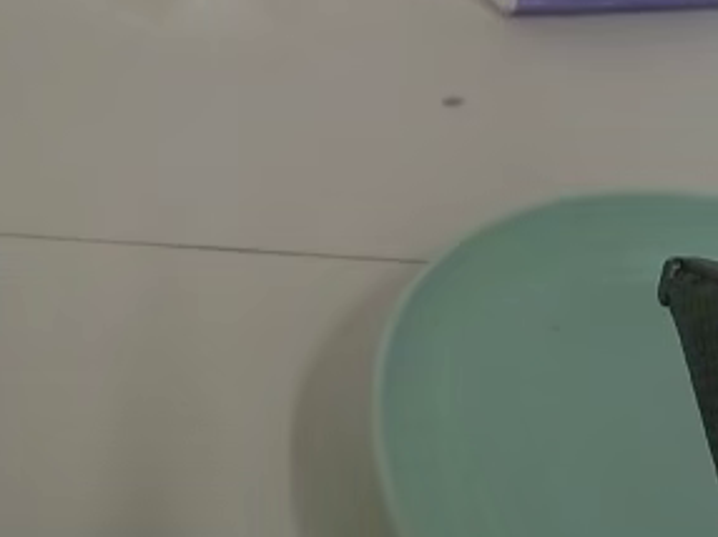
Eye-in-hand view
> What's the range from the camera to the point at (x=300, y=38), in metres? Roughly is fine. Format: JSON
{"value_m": 0.39}
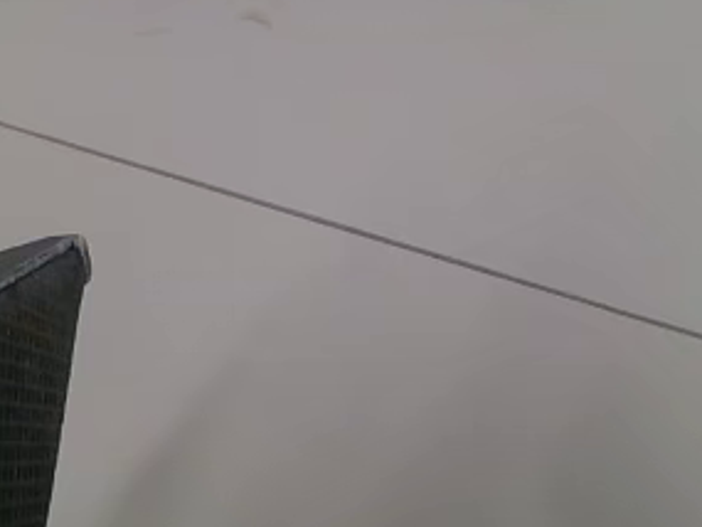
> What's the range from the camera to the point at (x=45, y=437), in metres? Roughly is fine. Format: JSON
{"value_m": 0.09}
